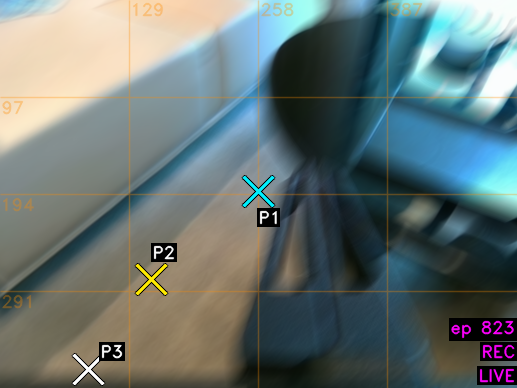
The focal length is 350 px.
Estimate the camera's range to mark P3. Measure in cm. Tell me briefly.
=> Looks like 75.3 centimeters.
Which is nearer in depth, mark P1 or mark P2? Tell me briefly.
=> The closer one is mark P2.
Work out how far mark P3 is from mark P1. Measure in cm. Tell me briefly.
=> About 63.3 centimeters apart.
